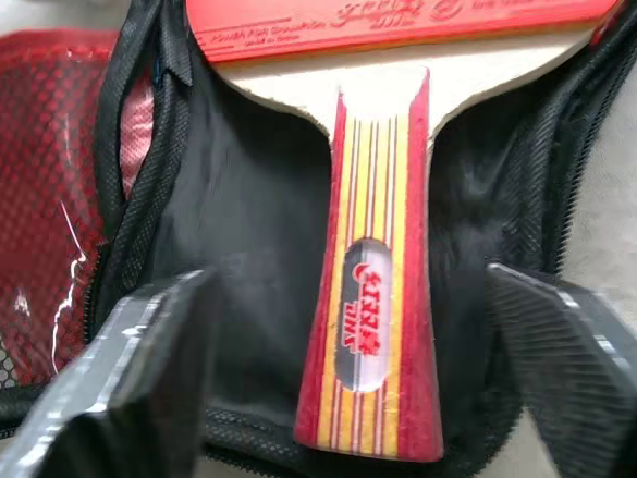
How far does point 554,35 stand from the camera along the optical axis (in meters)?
0.111

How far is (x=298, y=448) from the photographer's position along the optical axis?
104 mm

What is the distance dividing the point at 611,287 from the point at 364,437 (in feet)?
0.230

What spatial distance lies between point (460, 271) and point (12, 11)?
8.61 inches

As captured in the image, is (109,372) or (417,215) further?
(417,215)

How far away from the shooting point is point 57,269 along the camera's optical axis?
0.440ft

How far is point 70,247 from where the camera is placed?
134mm

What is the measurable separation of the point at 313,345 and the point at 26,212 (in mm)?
107

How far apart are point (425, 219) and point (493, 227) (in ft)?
0.077

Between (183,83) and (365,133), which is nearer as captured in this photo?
(365,133)

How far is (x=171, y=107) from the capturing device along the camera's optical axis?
0.452 ft

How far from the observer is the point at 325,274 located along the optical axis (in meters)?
0.104

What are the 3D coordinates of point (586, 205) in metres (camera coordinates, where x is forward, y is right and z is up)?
(0.111, 0.069, 0.009)

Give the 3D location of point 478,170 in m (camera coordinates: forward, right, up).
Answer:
(0.117, 0.043, 0.019)

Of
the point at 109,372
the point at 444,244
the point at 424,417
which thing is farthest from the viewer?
the point at 444,244

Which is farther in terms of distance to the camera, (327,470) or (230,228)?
(230,228)

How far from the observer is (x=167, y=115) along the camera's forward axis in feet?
0.447

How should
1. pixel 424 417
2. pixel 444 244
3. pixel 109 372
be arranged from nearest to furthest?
pixel 109 372, pixel 424 417, pixel 444 244

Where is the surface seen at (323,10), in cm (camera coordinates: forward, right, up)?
(12.9, 0.2, 6.9)

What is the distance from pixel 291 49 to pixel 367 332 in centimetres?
8.6

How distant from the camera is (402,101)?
0.113m

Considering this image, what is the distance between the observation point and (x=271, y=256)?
0.125m

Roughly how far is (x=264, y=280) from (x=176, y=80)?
2.95 inches
